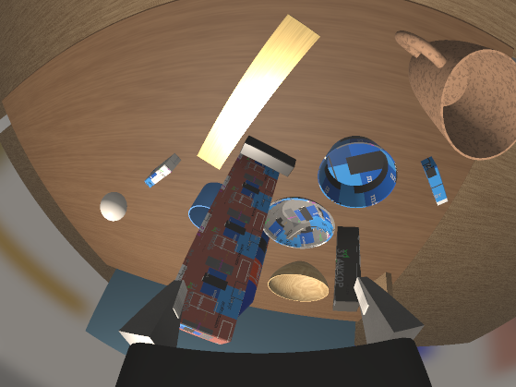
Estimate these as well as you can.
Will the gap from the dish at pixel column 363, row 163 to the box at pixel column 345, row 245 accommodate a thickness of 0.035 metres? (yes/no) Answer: yes
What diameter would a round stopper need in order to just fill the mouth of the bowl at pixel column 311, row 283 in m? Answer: 0.110
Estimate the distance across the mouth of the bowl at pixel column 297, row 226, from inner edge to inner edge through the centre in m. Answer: 0.097
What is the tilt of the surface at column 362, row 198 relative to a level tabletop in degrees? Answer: 74
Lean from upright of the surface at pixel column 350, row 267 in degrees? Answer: 0
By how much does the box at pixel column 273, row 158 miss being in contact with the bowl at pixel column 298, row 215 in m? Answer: 0.026
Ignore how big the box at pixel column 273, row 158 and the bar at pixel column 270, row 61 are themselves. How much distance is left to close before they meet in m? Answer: 0.006
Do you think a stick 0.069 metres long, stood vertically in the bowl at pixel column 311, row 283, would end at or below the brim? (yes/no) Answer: no
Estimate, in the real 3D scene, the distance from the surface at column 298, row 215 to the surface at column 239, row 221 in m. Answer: 0.144
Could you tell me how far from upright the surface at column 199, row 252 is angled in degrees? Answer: 0
